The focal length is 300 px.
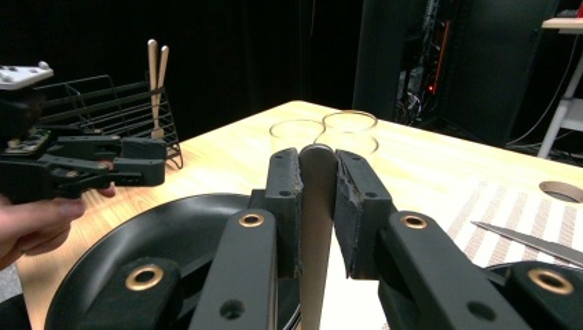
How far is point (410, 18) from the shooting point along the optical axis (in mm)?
1457

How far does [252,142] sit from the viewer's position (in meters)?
0.559

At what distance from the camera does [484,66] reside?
1.540 metres

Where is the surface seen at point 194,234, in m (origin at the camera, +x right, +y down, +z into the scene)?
(-0.102, 0.074, 0.317)

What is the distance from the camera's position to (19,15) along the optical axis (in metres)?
0.809

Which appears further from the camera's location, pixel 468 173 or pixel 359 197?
pixel 468 173

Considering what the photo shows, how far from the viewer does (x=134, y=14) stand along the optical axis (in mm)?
997

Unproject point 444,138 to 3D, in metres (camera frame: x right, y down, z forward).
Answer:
(0.274, -0.048, 0.529)

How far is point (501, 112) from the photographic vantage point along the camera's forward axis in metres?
1.463

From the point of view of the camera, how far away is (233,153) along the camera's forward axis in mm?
525

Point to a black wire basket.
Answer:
[103,103]

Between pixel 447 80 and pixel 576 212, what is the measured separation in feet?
5.725

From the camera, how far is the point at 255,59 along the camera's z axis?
1.442 m

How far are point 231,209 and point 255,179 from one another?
0.111 m

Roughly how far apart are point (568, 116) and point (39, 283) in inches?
76.45

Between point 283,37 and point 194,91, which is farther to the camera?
point 283,37

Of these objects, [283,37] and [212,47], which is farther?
[283,37]

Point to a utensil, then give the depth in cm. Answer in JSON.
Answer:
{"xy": [316, 206], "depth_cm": 11.4}

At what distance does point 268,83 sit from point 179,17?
54.4cm
